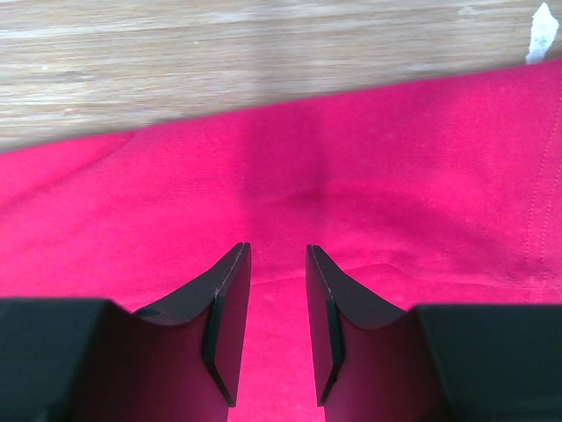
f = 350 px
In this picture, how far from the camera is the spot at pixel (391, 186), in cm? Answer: Maybe 16.9 cm.
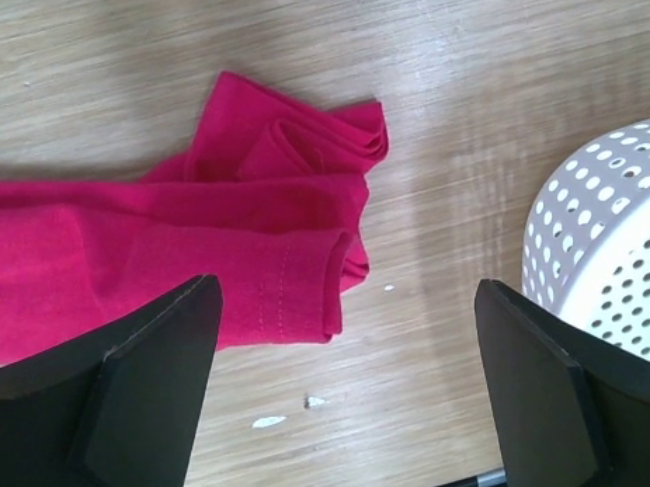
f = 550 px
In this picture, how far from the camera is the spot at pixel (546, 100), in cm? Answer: Maybe 23.4 cm.
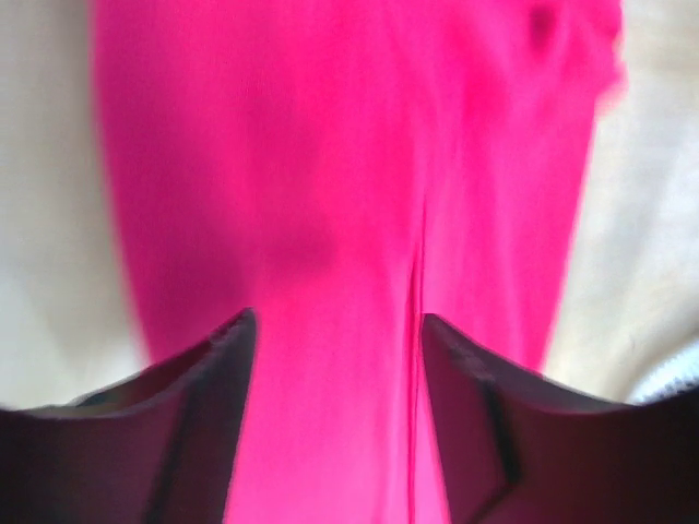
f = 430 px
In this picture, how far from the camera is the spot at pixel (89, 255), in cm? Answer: Maybe 12.7 cm.
